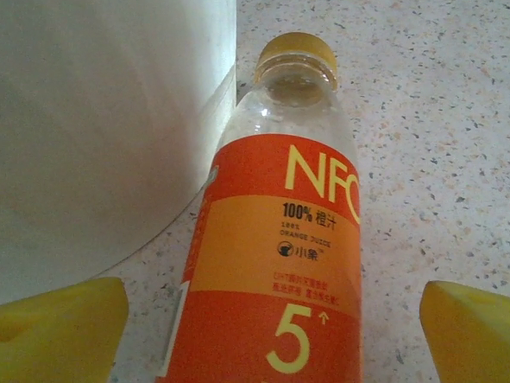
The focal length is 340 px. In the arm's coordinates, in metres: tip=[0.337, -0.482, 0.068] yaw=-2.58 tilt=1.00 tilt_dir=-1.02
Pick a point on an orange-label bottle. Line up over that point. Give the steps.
Orange-label bottle: at (270, 309)
Spot straight below the gripper: (272, 298)
Error right in the image: about 0.000 m
Error up in the image: about -0.004 m
Image right, in the arm's axes = (cos(yaw), sin(yaw)) = (cos(-2.58), sin(-2.58)) = (-0.846, -0.533)
Image up, in the arm's axes = (-sin(yaw), cos(yaw)) = (0.533, -0.846)
Move = error right * image right + error up * image up = 0.000 * (-0.846, -0.533) + (-0.004) * (0.533, -0.846) = (-0.002, 0.003) m
Target = tip + move = (0.337, -0.482) + (-0.002, 0.003) = (0.335, -0.479) m
Length of the move = sqrt((-0.002)^2 + 0.003^2) = 0.004 m
Lined up before moving (within 0.02 m)? 0.004 < 0.02, so yes
